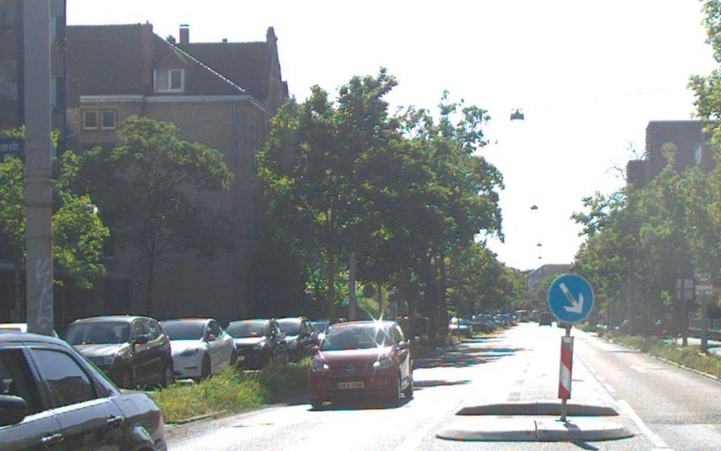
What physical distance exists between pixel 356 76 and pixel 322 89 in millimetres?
1097

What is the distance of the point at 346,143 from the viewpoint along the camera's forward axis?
36.6m

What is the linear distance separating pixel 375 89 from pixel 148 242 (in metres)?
23.7

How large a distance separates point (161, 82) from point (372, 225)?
41.3 m

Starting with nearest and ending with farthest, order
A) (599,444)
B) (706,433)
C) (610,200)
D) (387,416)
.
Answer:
(599,444)
(706,433)
(387,416)
(610,200)

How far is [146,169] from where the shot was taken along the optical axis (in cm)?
6206

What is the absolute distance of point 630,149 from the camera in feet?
257

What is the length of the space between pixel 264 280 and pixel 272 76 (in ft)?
43.9

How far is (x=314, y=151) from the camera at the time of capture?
37.8 metres

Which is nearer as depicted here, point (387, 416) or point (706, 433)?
point (706, 433)

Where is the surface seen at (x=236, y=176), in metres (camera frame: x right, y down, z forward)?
(-6.80, -2.56, 73.92)

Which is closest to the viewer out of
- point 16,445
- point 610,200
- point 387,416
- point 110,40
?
point 16,445

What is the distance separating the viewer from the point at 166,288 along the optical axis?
7418 centimetres

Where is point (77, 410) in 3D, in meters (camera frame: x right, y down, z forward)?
(-1.55, 0.97, 7.32)

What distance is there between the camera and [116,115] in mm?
74698

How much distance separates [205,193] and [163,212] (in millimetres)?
11163

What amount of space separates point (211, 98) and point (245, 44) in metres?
7.59

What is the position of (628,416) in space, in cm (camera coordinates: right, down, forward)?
(402, 274, 1925)

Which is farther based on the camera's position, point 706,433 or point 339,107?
point 339,107

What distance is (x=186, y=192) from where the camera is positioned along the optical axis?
74.3 metres

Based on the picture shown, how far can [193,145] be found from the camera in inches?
2931

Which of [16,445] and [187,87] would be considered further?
[187,87]

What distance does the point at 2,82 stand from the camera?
193 feet
